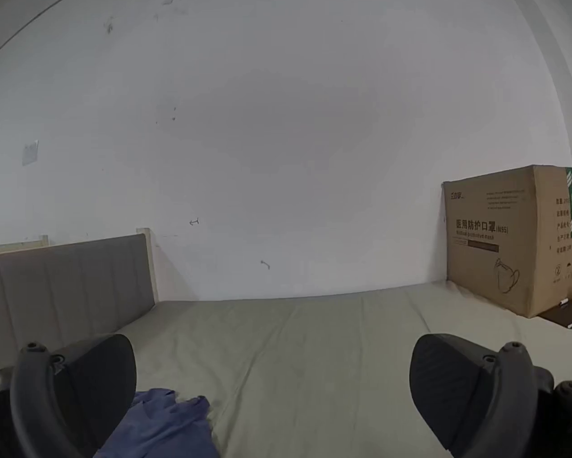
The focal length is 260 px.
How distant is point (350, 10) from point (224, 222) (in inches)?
54.44

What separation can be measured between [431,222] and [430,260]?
0.189m

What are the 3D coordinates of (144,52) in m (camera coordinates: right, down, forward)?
(-0.833, -1.044, 1.123)

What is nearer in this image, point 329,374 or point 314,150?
point 329,374

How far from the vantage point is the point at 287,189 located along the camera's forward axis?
1157mm

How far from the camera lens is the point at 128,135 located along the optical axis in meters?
1.156

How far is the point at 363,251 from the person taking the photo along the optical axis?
1166 mm

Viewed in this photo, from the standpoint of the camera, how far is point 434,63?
108.5cm

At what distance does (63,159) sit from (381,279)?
1.976m

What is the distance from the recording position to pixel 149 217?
1.180 meters

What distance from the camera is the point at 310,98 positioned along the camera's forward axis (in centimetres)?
112.5

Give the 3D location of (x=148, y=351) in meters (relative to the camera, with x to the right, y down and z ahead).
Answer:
(-0.415, 0.382, 0.657)

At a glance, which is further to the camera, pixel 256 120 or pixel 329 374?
pixel 256 120

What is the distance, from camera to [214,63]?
1122mm

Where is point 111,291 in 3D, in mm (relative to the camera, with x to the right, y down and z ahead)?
(-664, 249, 815)

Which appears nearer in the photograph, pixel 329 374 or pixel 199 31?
pixel 329 374

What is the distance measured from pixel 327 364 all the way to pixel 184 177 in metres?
1.021

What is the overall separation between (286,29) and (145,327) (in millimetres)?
1568

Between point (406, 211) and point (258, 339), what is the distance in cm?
88.2

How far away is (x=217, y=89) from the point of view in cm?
113.2

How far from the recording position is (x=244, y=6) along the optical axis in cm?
109.2
